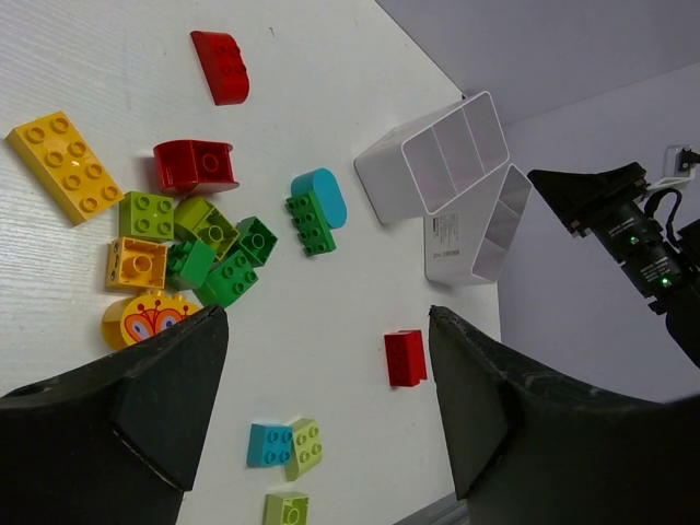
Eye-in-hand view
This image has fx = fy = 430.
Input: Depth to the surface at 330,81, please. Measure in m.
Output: 0.513
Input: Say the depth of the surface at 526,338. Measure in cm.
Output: 85.6
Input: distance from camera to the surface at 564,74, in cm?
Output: 78.2
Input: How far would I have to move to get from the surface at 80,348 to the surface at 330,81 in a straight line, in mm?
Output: 396
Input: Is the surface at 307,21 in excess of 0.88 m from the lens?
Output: No
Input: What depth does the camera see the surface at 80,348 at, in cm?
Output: 27.5
